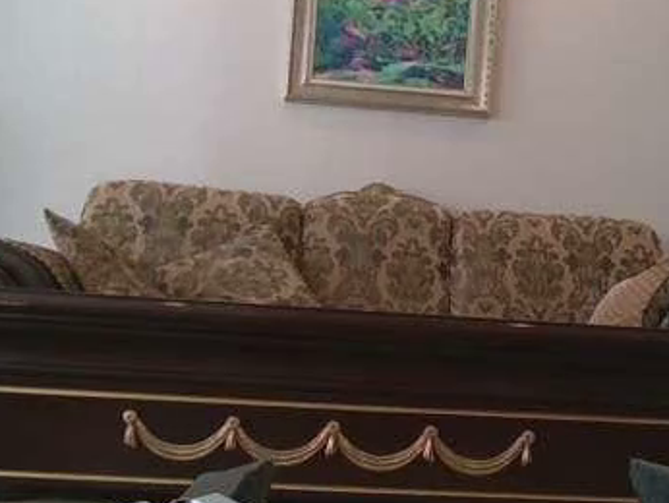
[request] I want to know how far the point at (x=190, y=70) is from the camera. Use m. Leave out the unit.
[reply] 3.05
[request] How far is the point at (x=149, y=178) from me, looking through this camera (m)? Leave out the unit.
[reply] 3.00
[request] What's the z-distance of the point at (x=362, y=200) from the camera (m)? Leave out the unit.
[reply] 2.75
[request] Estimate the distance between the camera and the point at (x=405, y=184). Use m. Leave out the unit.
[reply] 2.98
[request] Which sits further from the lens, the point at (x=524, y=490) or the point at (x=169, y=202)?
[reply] point at (x=169, y=202)
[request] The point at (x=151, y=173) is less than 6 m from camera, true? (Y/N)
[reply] Y.
